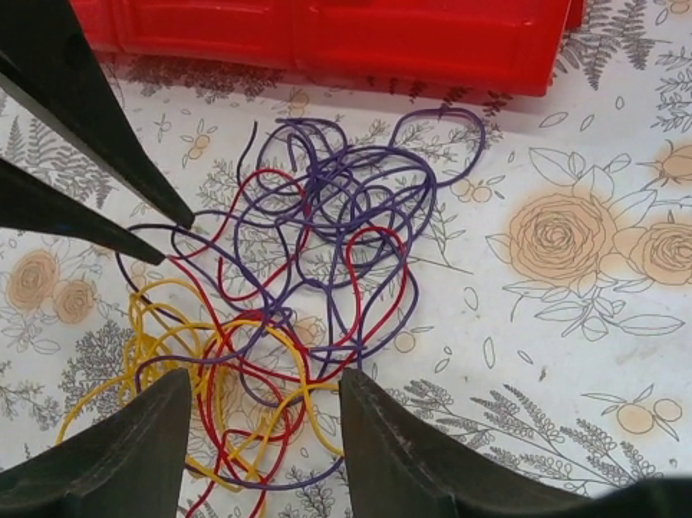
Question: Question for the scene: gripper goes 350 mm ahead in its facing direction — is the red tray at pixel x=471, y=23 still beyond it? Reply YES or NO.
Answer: NO

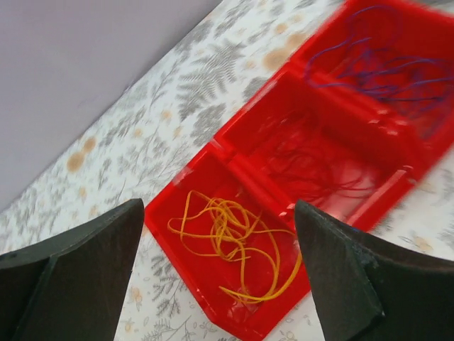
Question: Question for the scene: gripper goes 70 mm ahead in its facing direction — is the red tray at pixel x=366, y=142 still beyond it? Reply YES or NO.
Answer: YES

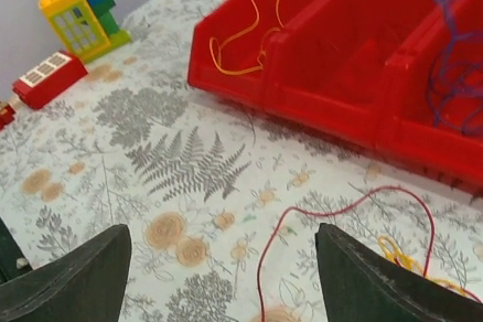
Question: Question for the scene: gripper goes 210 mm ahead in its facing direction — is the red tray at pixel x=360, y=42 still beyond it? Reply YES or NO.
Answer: YES

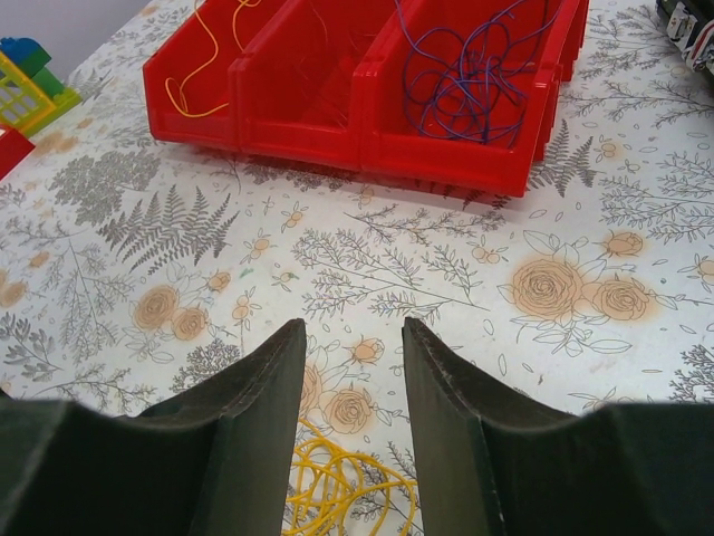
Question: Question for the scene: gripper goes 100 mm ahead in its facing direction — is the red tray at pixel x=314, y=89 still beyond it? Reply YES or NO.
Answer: YES

